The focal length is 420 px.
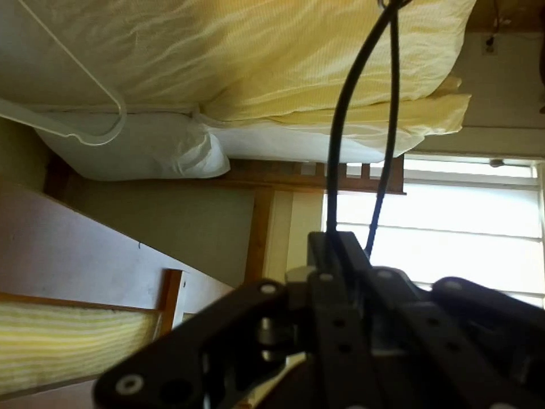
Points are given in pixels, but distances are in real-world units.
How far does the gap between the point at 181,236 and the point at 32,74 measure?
824 millimetres

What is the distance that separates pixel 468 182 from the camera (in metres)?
1.953

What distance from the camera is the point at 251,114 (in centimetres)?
131.2

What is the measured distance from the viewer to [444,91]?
1.273m

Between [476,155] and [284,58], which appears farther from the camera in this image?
[476,155]

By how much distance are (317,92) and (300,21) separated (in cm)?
25.0

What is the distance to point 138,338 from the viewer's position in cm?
61.5

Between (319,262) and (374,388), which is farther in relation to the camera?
(319,262)

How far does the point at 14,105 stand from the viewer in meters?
0.299

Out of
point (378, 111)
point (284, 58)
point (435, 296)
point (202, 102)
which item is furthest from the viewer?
point (202, 102)

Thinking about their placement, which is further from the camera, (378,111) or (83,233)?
(378,111)

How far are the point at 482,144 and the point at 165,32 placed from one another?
1487 millimetres

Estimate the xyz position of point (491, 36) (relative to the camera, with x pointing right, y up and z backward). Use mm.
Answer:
(1066, 820, -2068)

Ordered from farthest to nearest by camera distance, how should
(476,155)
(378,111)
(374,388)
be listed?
(476,155) > (378,111) > (374,388)

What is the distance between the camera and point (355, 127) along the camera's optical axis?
1.319 m

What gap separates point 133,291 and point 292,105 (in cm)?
84.0

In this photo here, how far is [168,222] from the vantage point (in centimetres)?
181.5

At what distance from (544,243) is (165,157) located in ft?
5.412

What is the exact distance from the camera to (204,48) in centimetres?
112.2

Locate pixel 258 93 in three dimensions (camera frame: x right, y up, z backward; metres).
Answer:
(-0.043, 0.327, -1.228)

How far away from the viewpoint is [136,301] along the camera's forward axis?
577 millimetres

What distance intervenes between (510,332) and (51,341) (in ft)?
1.413

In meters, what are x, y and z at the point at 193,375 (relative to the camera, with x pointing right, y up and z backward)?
(-0.017, -0.036, -0.088)
